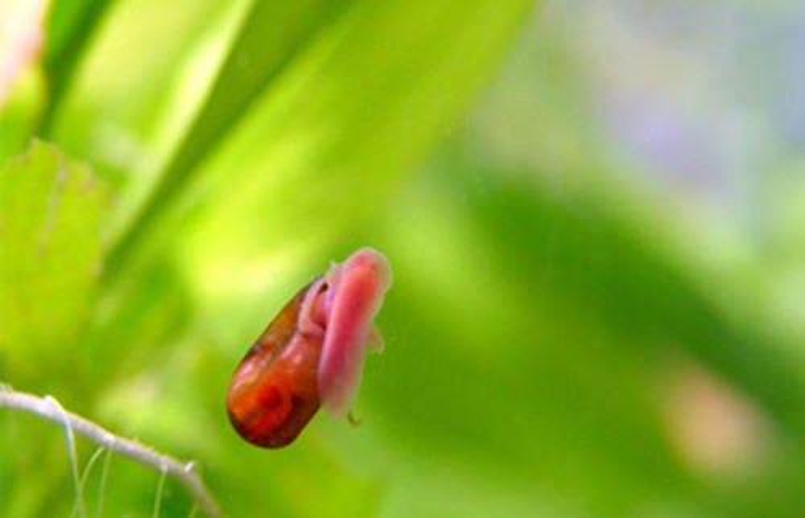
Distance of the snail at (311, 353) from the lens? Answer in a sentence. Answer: Seen from the camera, the snail at (311, 353) lies at a depth of 10.4 cm.
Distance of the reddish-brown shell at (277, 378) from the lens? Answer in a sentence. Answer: Seen from the camera, the reddish-brown shell at (277, 378) lies at a depth of 10.5 cm.
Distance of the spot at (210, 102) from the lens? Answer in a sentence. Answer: Seen from the camera, the spot at (210, 102) lies at a depth of 13.0 cm.
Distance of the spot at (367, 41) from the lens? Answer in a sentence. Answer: Seen from the camera, the spot at (367, 41) lies at a depth of 12.3 cm.
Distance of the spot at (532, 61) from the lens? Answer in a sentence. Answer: Seen from the camera, the spot at (532, 61) lies at a depth of 11.5 cm.
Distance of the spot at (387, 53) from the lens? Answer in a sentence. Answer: Seen from the camera, the spot at (387, 53) lies at a depth of 12.1 cm.
